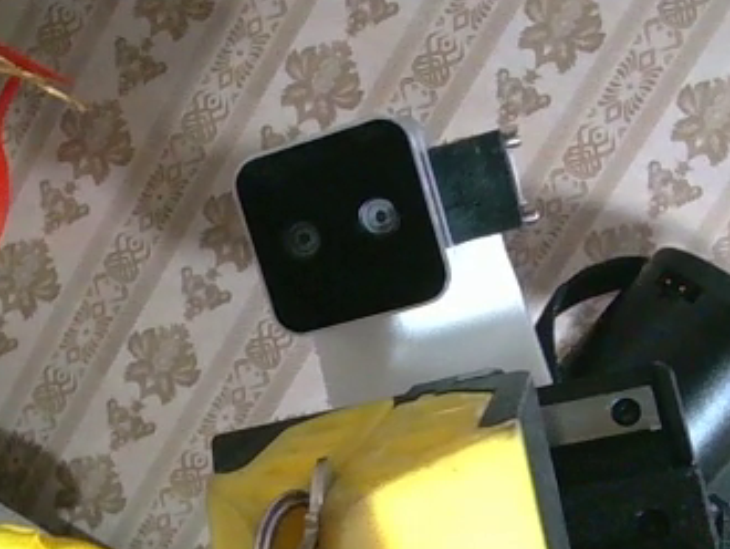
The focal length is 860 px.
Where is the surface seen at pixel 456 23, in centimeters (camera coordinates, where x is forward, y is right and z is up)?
(70.1, 7.3, 20.1)

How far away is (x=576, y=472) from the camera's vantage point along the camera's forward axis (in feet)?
0.592

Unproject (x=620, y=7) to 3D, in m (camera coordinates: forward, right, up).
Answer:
(0.694, 0.201, 0.210)

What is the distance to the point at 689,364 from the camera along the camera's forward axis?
0.780 ft

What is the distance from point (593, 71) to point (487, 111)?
0.292 feet

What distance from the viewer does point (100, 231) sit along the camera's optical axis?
0.727 meters

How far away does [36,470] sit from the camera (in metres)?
0.751

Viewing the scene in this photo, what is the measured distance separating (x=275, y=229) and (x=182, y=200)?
548 mm

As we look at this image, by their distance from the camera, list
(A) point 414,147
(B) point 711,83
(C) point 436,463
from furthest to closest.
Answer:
(B) point 711,83 > (A) point 414,147 > (C) point 436,463

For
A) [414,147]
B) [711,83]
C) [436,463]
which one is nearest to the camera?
[436,463]

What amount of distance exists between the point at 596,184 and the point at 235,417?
358mm

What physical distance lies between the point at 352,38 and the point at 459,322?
0.547m

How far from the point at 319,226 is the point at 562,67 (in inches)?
21.99

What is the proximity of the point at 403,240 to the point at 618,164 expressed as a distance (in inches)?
22.05

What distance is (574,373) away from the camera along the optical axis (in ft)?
0.818

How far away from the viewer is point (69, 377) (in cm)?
74.1

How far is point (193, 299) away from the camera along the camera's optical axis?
0.729 m

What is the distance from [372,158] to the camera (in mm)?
186

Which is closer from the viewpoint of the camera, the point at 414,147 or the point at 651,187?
the point at 414,147

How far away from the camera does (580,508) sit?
0.567ft

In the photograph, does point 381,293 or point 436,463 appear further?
point 381,293

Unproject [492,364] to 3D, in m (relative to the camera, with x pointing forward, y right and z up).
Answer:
(0.199, 0.029, -0.021)

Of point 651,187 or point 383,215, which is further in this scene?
point 651,187
